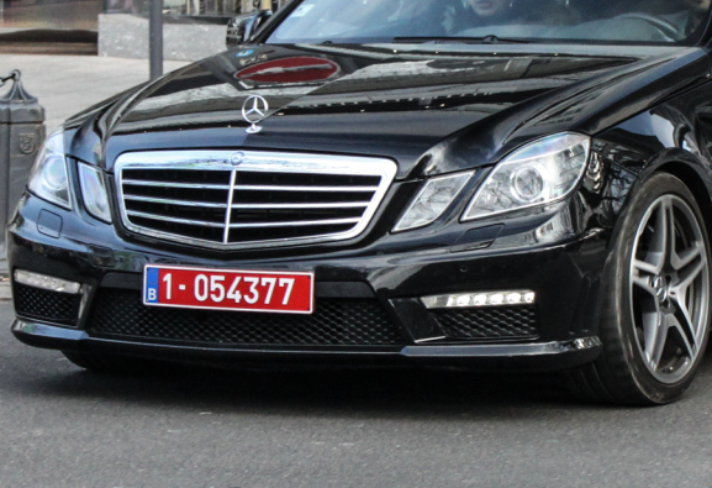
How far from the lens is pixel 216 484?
228 inches

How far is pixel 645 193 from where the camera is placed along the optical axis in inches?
255

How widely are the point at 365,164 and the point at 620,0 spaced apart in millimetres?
1398

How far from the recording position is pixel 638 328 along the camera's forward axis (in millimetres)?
6604

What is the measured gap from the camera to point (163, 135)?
6637 millimetres

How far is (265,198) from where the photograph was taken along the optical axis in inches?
252

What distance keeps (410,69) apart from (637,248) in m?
0.90

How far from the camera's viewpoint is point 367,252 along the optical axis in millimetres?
6250

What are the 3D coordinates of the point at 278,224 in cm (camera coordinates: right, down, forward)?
(-21, -5, 638)

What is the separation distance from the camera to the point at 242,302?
20.8ft

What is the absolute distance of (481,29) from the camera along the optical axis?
7.36 m

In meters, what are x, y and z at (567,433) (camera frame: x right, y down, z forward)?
(0.57, 0.51, 6.34)

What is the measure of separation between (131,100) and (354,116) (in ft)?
2.86

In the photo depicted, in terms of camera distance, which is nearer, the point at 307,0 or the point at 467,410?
the point at 467,410

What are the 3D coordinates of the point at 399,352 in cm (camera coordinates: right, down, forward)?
(12, 29, 630)

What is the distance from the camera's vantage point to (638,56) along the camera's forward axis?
6.95m

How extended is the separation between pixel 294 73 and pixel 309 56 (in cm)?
30

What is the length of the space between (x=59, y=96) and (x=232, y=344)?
360 inches

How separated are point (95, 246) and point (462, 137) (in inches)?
42.8

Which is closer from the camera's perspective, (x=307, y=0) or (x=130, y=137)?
(x=130, y=137)

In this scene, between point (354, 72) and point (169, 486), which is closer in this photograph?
point (169, 486)
